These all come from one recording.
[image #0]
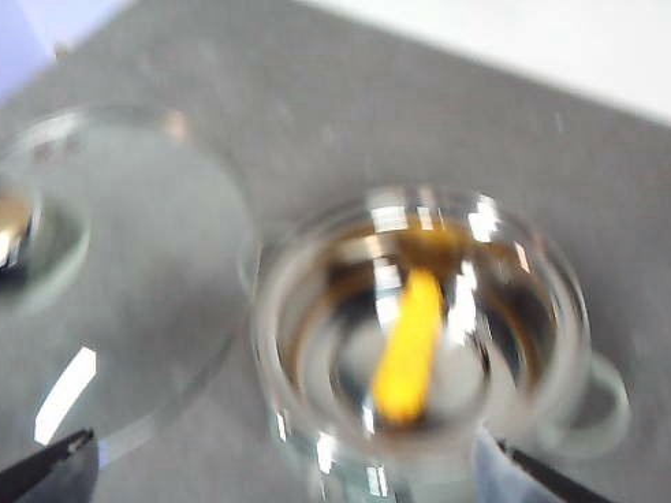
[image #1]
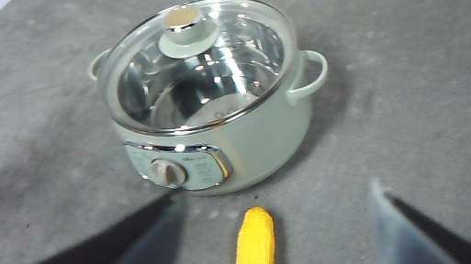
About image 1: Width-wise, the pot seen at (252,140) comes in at 22.6cm.
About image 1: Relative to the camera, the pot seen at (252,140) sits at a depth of 44.1cm.
